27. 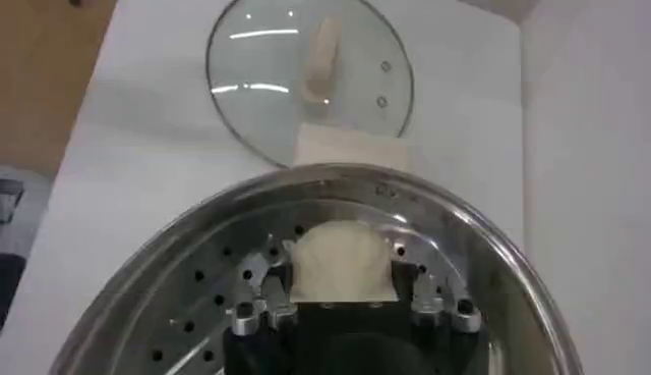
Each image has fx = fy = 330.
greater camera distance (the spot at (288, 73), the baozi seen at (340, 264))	spot at (288, 73)
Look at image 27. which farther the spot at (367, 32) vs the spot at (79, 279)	spot at (367, 32)
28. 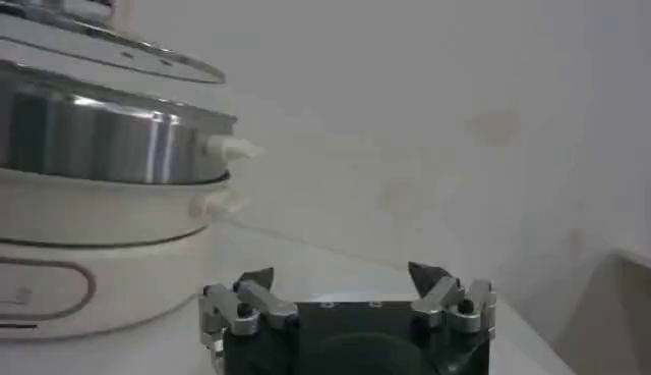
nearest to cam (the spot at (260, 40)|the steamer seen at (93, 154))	steamer seen at (93, 154)
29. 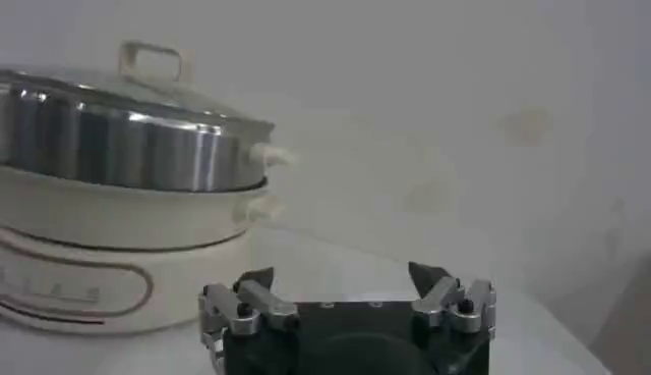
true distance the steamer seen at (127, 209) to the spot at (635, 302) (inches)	34.8
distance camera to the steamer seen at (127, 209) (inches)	11.1
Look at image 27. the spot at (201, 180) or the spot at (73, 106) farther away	spot at (73, 106)
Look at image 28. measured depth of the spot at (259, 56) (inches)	25.7
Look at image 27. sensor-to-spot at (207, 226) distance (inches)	8.6
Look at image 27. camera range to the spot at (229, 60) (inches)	17.0
